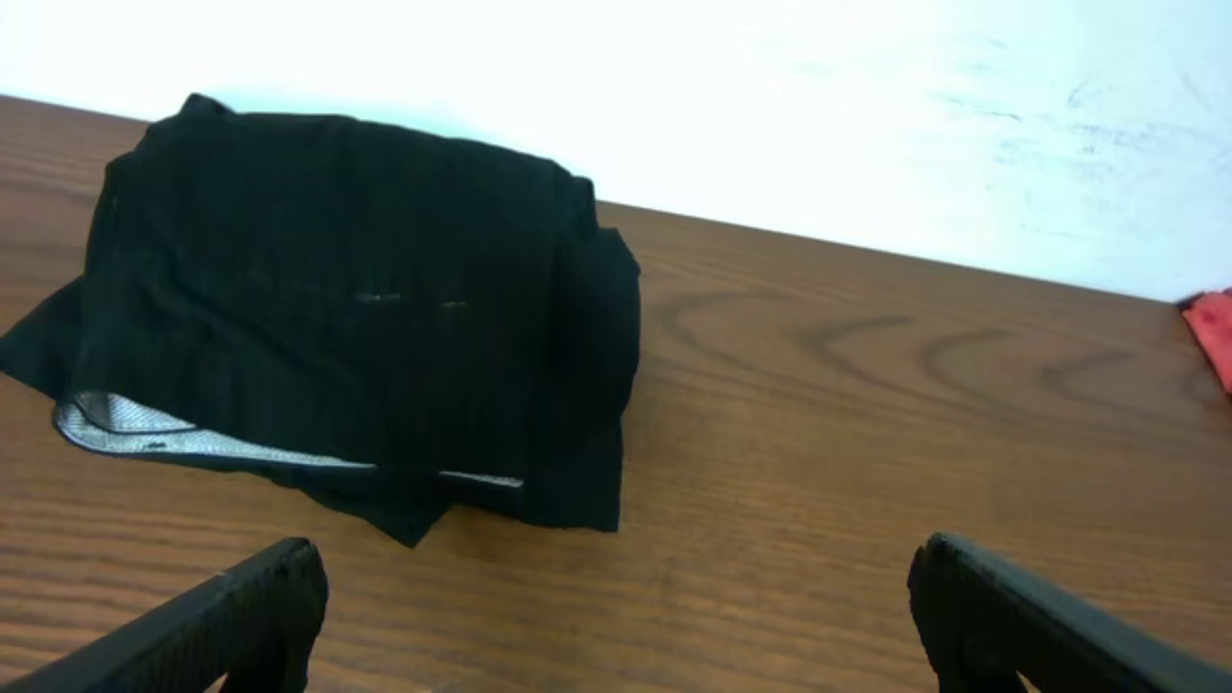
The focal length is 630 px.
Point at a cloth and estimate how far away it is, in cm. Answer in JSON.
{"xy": [368, 289], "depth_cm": 36.4}
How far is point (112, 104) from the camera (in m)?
0.433
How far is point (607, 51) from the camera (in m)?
0.385
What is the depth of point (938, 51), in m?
0.376
